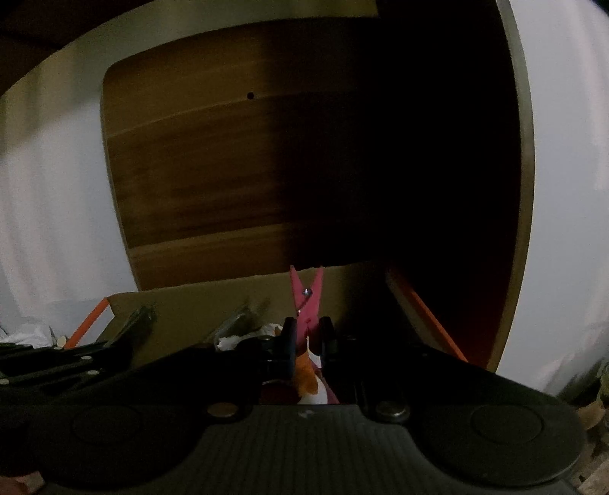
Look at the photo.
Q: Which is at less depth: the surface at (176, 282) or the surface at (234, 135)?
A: surface at (234, 135)
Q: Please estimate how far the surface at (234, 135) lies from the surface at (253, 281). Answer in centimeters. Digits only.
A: 14.1
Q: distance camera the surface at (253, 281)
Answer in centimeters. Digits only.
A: 24.0
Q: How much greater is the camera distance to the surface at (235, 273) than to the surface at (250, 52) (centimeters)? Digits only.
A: 7.6
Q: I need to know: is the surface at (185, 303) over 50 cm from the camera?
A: No.
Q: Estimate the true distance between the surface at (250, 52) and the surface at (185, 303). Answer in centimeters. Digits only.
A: 25.0
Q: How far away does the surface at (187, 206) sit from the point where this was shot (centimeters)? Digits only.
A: 27.1
